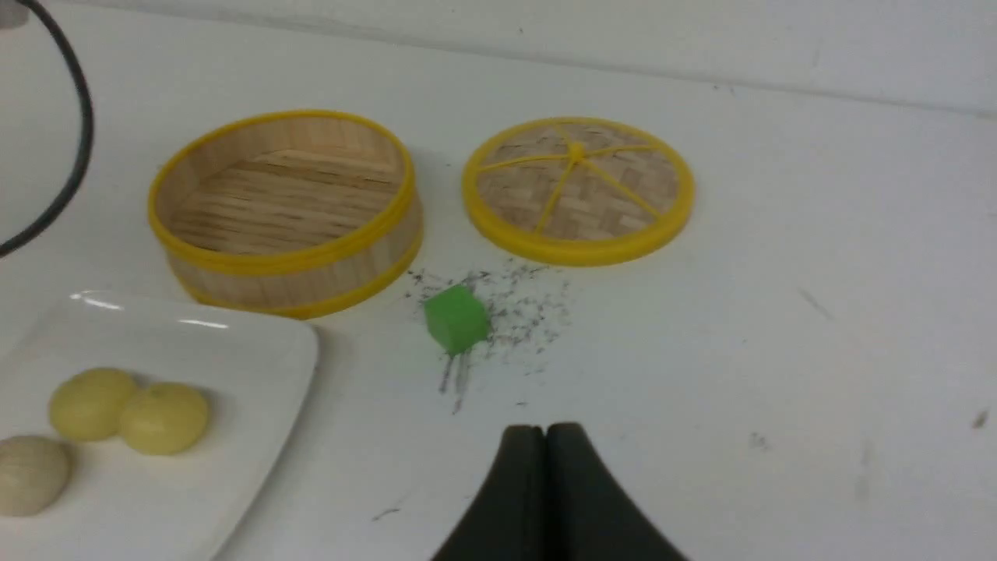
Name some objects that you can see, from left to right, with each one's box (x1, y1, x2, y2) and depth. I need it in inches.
- white tray: [0, 292, 319, 561]; 20.5 in
- bamboo steamer basket: [148, 111, 422, 319]; 24.4 in
- green cube: [424, 284, 491, 356]; 20.5 in
- bamboo steamer lid: [463, 118, 694, 266]; 25.2 in

